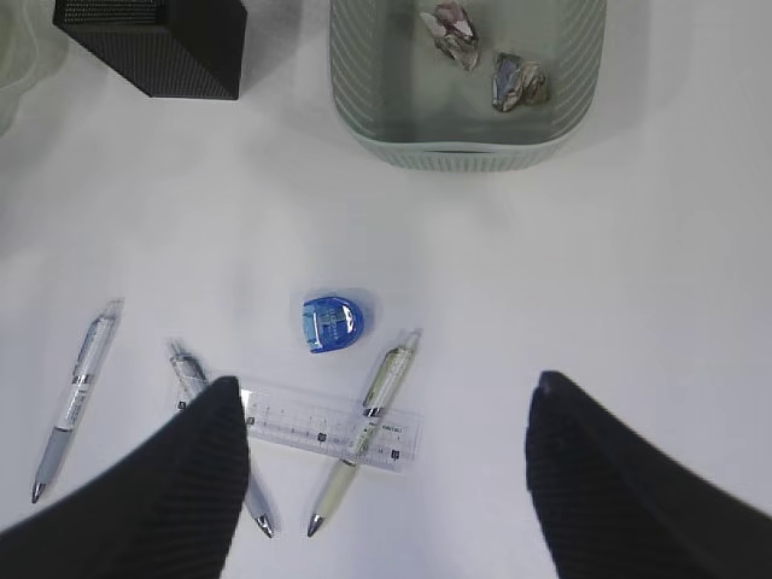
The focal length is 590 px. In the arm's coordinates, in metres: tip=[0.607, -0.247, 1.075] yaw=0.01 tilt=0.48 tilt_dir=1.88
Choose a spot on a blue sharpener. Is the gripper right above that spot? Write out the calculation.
Blue sharpener: at (333, 320)
Going straight down, the gripper lands at: (438, 317)
Offset right in the image ≈ -0.070 m
Offset up in the image ≈ 0.000 m
Image right, in the arm's axes = (cos(yaw), sin(yaw)) = (cos(0.01), sin(0.01)) = (1.000, 0.010)
Image up, in the arm's axes = (-sin(yaw), cos(yaw)) = (-0.010, 1.000)
Move = offset right × image right + offset up × image up = -0.070 × (1.000, 0.010) + 0.000 × (-0.010, 1.000) = (-0.070, -0.001) m
Goal = tip + move = (0.607, -0.247) + (-0.070, -0.001) = (0.537, -0.248) m
Length of the move = √((-0.070)² + (-0.001)²) = 0.070 m
Lined up (within 0.02 m)? 0.070 ≥ 0.02, so no
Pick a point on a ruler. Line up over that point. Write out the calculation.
Ruler: at (311, 421)
Going straight down, the gripper lands at: (438, 317)
Offset right in the image ≈ -0.088 m
Offset up in the image ≈ -0.070 m
Image right, in the arm's axes = (cos(yaw), sin(yaw)) = (cos(0.01), sin(0.01)) = (1.000, 0.010)
Image up, in the arm's axes = (-sin(yaw), cos(yaw)) = (-0.010, 1.000)
Move = offset right × image right + offset up × image up = -0.088 × (1.000, 0.010) + (-0.070) × (-0.010, 1.000) = (-0.087, -0.071) m
Goal = tip + move = (0.607, -0.247) + (-0.087, -0.071) = (0.520, -0.318) m
Length of the move = √((-0.087)² + (-0.071)²) = 0.112 m
Lined up already (within 0.02 m)? 0.112 ≥ 0.02, so no
